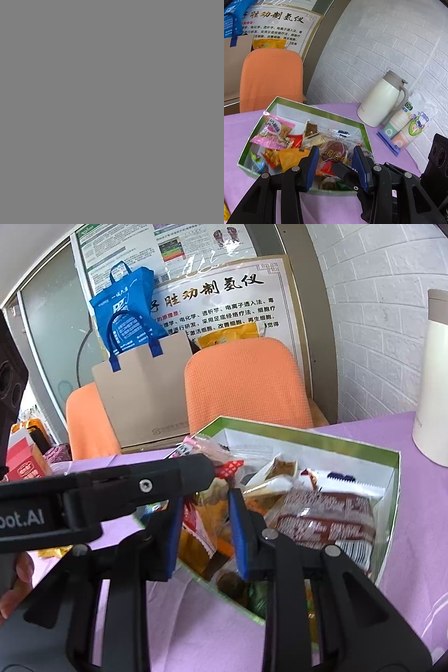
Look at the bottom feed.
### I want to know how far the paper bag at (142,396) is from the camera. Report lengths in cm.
72.7 cm.

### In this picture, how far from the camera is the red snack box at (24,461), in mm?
324 mm.

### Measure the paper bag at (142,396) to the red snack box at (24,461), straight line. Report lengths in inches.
19.2 in.

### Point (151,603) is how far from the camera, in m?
0.171 m.

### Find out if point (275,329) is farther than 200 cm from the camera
No.

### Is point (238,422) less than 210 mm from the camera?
No.

